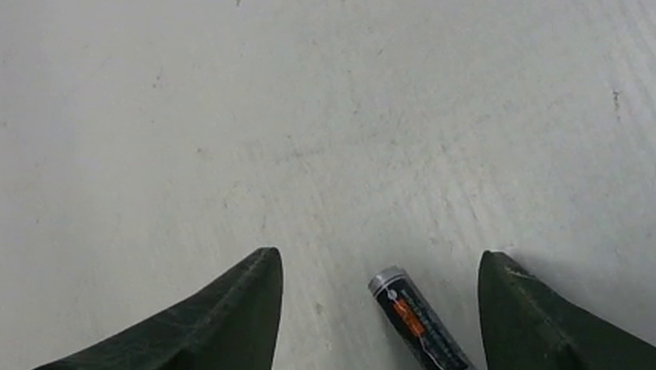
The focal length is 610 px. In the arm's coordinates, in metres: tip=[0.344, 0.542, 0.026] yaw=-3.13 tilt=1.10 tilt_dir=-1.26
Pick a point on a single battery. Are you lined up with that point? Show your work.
Single battery: pixel (428, 341)
Where the gripper would land if it went straight down: (406, 268)
Offset right in the picture ~ 0.009 m
Offset up in the picture ~ -0.018 m
Picture right, in the arm's axes = (cos(yaw), sin(yaw)) = (cos(-3.13), sin(-3.13)) = (-1.000, -0.012)
Picture up, in the arm's axes = (-sin(yaw), cos(yaw)) = (0.012, -1.000)
Move = offset right * picture right + offset up * picture up = 0.009 * (-1.000, -0.012) + (-0.018) * (0.012, -1.000) = (-0.009, 0.018) m
Goal = tip + move = (0.344, 0.542) + (-0.009, 0.018) = (0.335, 0.560) m
Length of the move = sqrt((-0.009)**2 + 0.018**2) = 0.02012 m
Lined up (within 0.02 m)? 0.02012 >= 0.02, so no
